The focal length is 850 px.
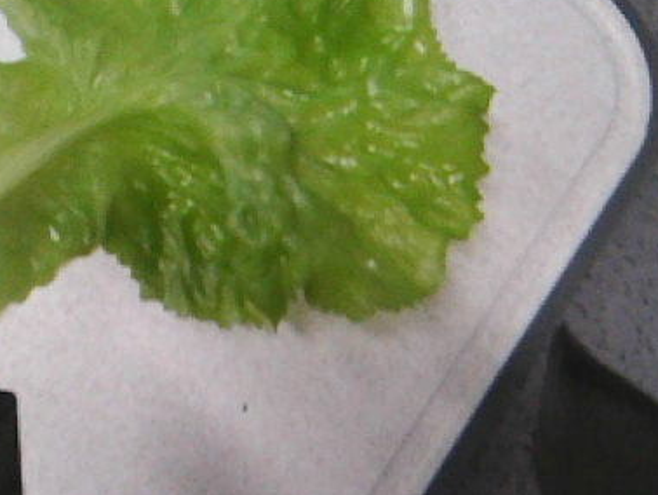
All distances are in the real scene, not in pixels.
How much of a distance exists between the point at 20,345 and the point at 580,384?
135 millimetres

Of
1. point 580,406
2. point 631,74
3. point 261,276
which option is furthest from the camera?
point 631,74

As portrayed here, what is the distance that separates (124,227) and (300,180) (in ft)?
0.144

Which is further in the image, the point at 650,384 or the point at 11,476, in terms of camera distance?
the point at 650,384

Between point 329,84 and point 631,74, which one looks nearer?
point 329,84

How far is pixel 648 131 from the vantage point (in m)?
0.254

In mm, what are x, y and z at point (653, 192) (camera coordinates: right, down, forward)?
(92, -16, 254)

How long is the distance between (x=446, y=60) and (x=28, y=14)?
10.3 centimetres

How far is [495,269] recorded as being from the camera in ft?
0.750

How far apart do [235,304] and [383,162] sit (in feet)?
0.159

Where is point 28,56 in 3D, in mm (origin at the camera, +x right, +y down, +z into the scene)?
(-70, -45, 194)

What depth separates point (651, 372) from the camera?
24.0 cm

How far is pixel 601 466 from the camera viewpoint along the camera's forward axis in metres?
0.101

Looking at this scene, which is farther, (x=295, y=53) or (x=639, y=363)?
(x=639, y=363)

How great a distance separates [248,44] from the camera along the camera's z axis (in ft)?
0.674

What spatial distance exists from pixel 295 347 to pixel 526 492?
0.068 metres

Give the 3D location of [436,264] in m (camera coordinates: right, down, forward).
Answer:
(0.024, 0.004, 0.200)

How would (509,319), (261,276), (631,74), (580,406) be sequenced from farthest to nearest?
1. (631,74)
2. (509,319)
3. (261,276)
4. (580,406)

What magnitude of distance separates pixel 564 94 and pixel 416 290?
0.283 ft

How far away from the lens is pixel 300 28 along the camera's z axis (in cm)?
21.1

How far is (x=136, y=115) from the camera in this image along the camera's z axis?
0.642ft

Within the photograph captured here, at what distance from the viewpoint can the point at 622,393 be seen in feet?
0.341

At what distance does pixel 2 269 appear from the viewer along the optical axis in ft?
0.629
